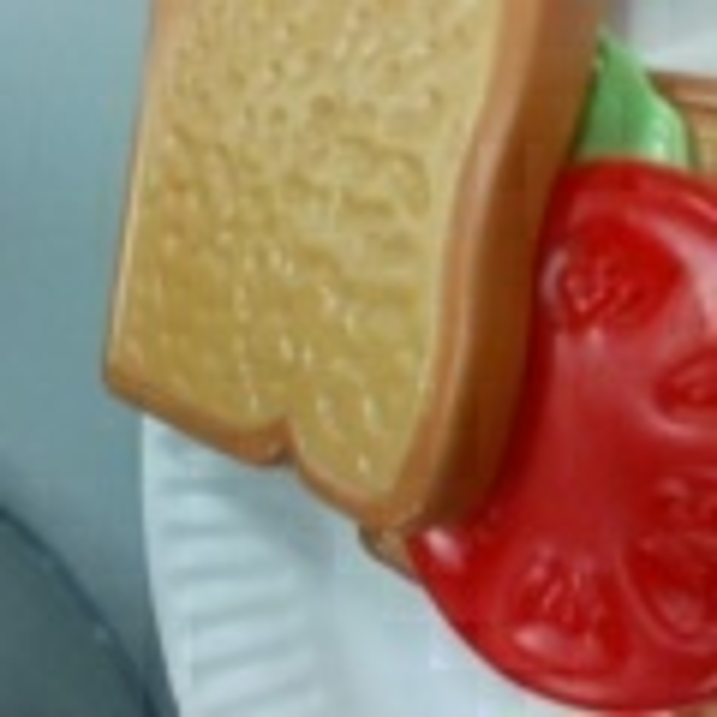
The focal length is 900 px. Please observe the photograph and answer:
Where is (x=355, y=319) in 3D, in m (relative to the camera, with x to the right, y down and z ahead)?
(-0.004, -0.009, 0.118)

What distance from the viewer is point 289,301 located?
0.417ft

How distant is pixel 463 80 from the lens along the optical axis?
0.356 ft

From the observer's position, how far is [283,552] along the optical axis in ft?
0.574

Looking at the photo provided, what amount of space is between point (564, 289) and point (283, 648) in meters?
0.096

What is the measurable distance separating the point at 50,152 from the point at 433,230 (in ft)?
0.518

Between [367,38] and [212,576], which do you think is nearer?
[367,38]

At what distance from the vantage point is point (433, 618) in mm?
163

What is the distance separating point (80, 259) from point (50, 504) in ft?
0.213

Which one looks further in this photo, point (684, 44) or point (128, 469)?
point (128, 469)

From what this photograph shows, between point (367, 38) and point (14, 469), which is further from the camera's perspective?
point (14, 469)

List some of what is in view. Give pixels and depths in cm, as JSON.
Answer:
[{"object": "tomato", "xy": [630, 480], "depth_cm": 11.2}, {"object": "plate", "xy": [253, 600], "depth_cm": 17.6}, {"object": "bread slice", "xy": [313, 241], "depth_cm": 12.4}]

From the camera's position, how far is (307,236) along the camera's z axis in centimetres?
12.5

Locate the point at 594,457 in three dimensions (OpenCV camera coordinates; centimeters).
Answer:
(2.6, 0.9, 11.4)

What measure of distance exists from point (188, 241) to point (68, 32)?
0.115 meters

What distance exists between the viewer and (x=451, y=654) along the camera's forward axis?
161 millimetres

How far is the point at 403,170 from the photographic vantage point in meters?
0.114

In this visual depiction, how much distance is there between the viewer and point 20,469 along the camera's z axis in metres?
0.247
